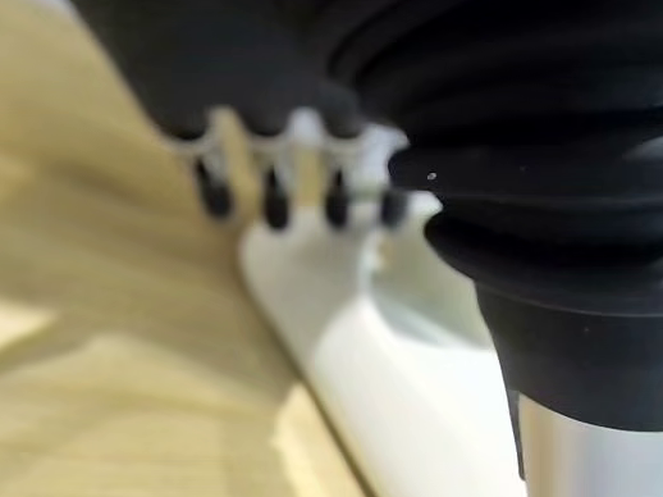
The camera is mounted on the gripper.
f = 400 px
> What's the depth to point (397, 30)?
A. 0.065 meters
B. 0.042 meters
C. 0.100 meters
A
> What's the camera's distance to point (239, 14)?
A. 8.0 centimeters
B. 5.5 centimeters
A
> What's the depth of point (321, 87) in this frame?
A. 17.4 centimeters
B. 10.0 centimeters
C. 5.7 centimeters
B
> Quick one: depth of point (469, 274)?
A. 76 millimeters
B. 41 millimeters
A
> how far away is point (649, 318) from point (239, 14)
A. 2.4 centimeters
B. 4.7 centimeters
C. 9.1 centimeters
C
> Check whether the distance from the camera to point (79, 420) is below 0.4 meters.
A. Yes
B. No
A
